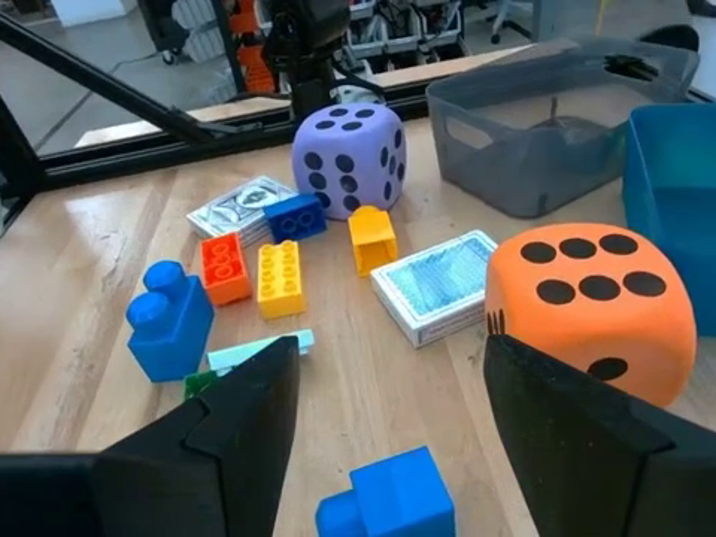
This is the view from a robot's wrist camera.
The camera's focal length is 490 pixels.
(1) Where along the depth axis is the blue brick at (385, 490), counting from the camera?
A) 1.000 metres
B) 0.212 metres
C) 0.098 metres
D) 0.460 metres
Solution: B
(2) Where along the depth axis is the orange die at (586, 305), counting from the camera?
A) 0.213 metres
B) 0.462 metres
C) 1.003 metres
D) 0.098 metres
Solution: A
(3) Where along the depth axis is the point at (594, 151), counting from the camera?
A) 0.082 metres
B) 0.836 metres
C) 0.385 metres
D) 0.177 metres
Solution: C
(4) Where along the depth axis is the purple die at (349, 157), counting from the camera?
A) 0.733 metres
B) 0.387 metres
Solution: B
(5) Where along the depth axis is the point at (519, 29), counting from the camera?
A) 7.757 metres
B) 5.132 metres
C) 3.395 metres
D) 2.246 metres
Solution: C
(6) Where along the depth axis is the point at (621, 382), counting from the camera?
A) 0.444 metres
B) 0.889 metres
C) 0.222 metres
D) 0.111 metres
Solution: C
